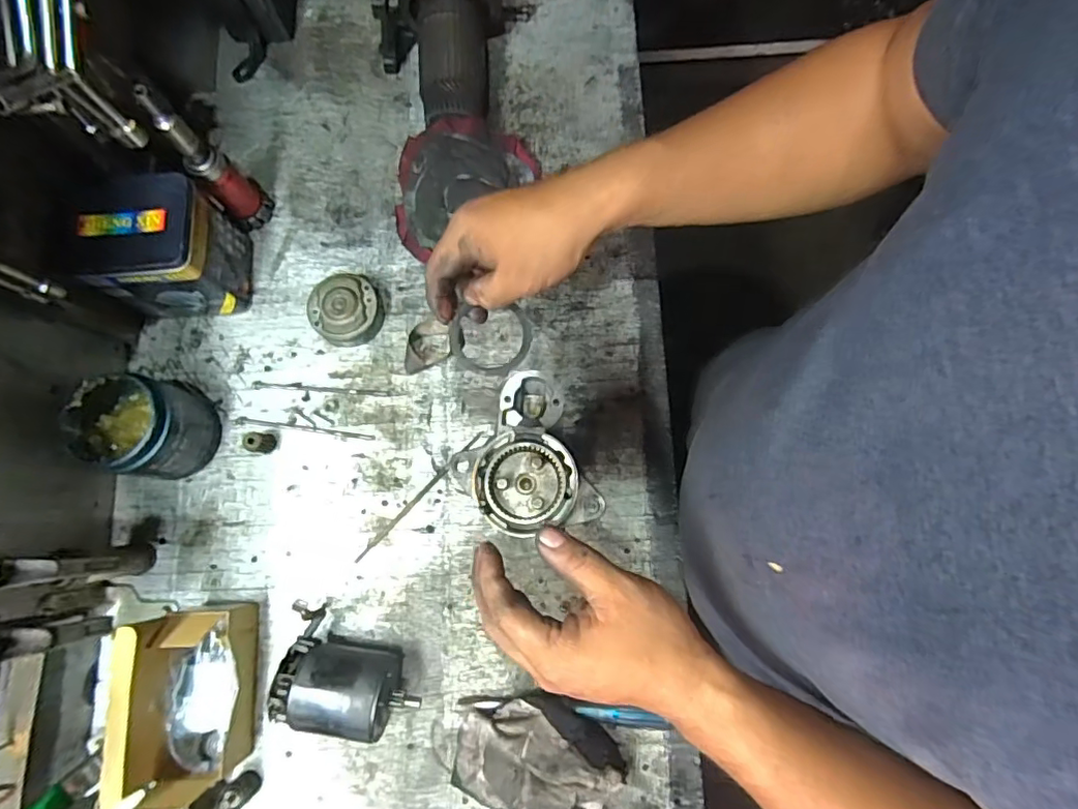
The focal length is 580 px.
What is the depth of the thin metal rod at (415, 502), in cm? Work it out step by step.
Endpoints: (483, 431), (355, 561)
True size ≈ 18.7 cm
Size in pixels = √((483 − 355)² + (561 − 431)²) = 182 px
Distance from the camera = focal length × true size / size in pixels = 580 × 18.7 / 182 = 59.6 cm
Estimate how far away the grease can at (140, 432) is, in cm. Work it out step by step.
Endpoints: (59, 415), (222, 434)
True size ≈ 15.7 cm
Size in pixels = √((222 − 59)² + (434 − 415)²) = 164 px
Distance from the camera = focal length × true size / size in pixels = 580 × 15.7 / 164 = 55.5 cm
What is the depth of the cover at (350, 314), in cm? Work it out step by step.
Endpoints: (306, 310), (384, 310)
True size ≈ 8.3 cm
Size in pixels = 384 − 306 = 78 px
Distance from the camera = focal length × true size / size in pixels = 580 × 8.3 / 78 = 61.7 cm
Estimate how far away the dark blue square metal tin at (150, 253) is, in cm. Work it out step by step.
Endpoints: (69, 244), (253, 244)
True size ≈ 18.4 cm
Size in pixels = 253 − 69 = 184 px
Distance from the camera = focal length × true size / size in pixels = 580 × 18.4 / 184 = 58.0 cm
